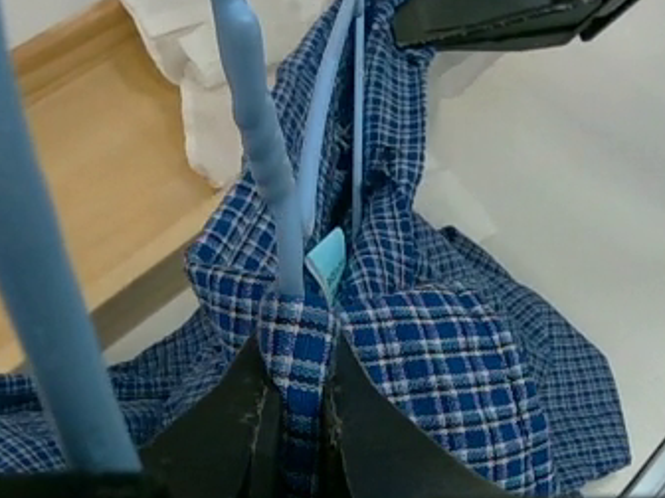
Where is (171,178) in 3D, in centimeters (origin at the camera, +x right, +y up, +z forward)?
(-12.3, 5.3, 58.3)

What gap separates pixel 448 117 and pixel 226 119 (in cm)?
17.9

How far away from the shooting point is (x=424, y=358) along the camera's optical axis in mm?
161

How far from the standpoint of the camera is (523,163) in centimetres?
60.7

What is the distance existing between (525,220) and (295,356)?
480 millimetres

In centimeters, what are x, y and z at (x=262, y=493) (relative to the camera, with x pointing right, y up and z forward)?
(-0.7, -2.3, 7.2)

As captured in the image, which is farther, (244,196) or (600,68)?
(600,68)

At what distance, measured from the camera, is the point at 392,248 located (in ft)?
0.689

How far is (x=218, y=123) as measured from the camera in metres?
0.583

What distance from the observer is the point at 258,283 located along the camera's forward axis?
0.541 feet

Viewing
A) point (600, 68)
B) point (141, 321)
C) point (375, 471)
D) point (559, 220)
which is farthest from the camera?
point (600, 68)

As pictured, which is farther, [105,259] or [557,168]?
[557,168]

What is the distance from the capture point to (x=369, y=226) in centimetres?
21.2

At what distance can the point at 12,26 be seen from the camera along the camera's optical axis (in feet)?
2.225

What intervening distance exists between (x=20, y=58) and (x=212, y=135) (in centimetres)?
16.7

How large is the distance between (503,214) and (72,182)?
325mm

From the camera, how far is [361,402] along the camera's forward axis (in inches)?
4.09

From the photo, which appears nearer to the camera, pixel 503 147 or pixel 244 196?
pixel 244 196

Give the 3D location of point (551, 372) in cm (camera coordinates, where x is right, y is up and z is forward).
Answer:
(13.4, -7.6, 48.4)

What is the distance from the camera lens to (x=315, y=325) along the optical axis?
0.440ft

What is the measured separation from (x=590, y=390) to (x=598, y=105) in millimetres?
268

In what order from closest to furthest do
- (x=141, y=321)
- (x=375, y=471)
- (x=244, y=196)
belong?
1. (x=375, y=471)
2. (x=244, y=196)
3. (x=141, y=321)
